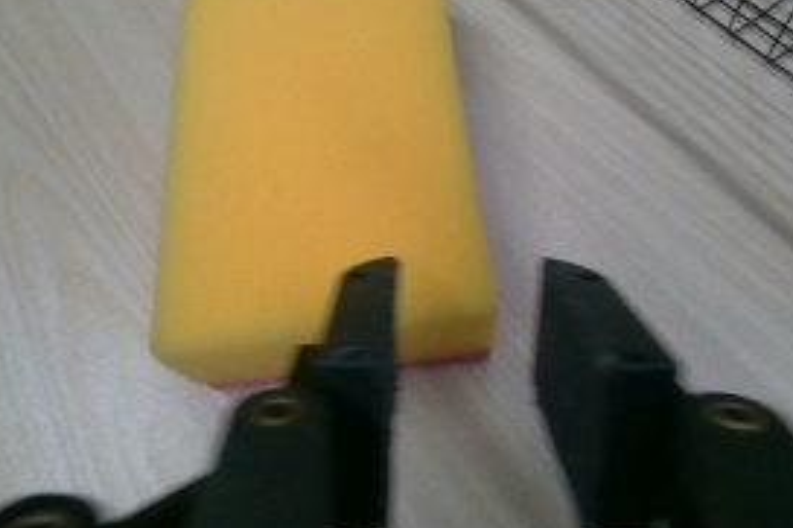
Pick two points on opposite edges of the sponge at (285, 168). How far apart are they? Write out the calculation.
True span ~ 6.8 cm
Endpoints: (167, 183), (468, 146)
Apparent span = sqrt((468 - 167)**2 + (183 - 146)**2) = 303 px
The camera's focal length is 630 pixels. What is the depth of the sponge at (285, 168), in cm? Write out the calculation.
Distance = focal length * true span / apparent span = 630 * 6.8 / 303 = 14.1 cm
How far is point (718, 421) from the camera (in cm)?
6.8
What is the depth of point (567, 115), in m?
0.173
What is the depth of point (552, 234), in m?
0.159
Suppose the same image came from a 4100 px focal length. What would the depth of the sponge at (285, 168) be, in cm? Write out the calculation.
Distance = focal length * true span / apparent span = 4100 * 6.8 / 303 = 92.0 cm
